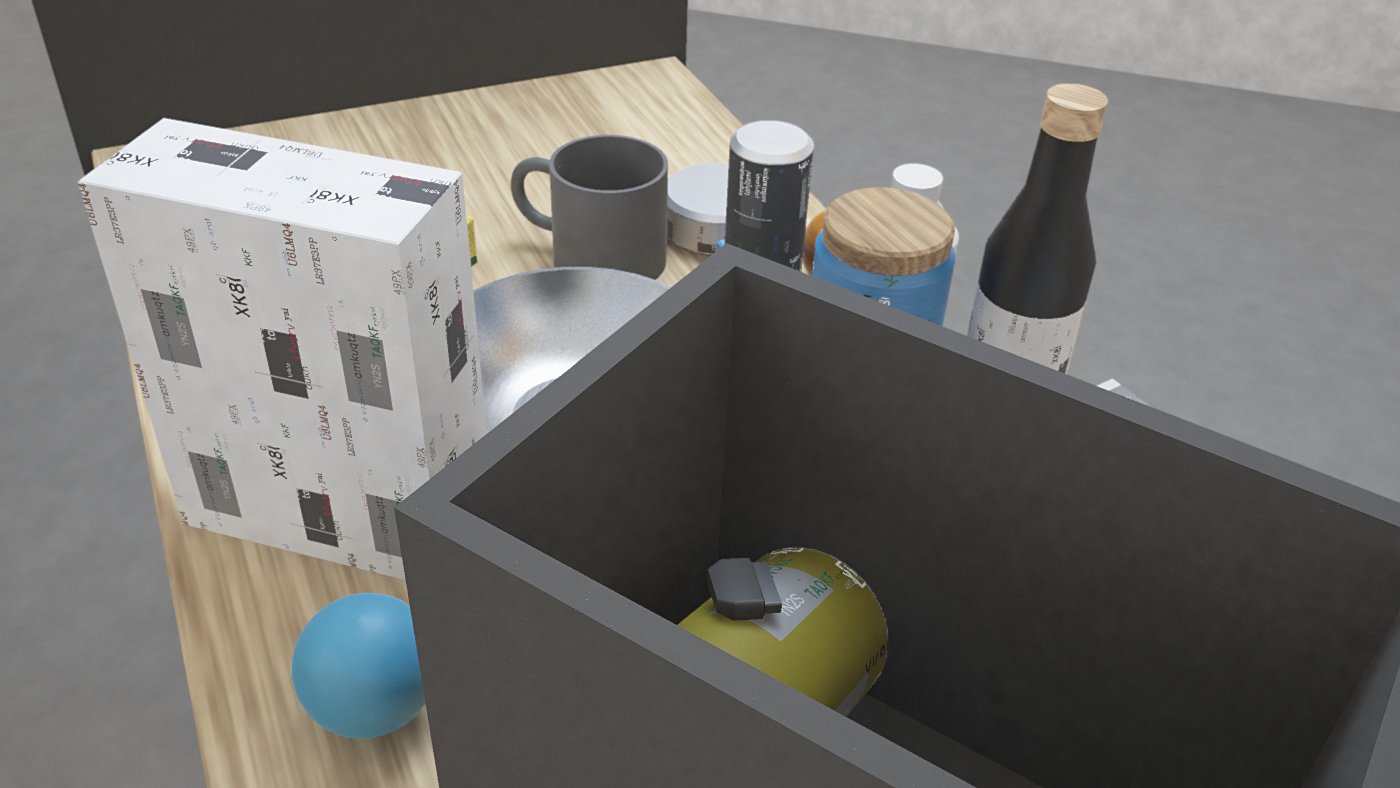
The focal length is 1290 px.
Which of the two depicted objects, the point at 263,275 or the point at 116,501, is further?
the point at 116,501

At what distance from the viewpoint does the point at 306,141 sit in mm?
1061

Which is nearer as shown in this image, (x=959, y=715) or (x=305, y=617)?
(x=959, y=715)

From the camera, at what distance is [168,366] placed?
63.9 cm

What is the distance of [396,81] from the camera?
3.645 feet

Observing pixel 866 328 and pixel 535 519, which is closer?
pixel 535 519

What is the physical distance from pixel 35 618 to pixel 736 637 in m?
1.602

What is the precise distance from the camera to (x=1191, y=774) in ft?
1.776

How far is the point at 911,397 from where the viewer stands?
1.710ft

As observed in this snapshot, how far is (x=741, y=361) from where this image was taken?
1.857 ft

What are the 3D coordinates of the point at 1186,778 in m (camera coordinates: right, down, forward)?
(0.205, 0.162, 0.544)

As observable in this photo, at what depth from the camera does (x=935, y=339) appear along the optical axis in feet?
1.650

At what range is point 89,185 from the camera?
579 millimetres

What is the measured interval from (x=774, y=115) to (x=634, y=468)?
2585mm

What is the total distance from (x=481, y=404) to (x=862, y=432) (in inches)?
9.02

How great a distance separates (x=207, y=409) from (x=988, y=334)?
0.418 metres

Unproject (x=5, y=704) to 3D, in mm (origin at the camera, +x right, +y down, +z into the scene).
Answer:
(-895, 400, 1661)
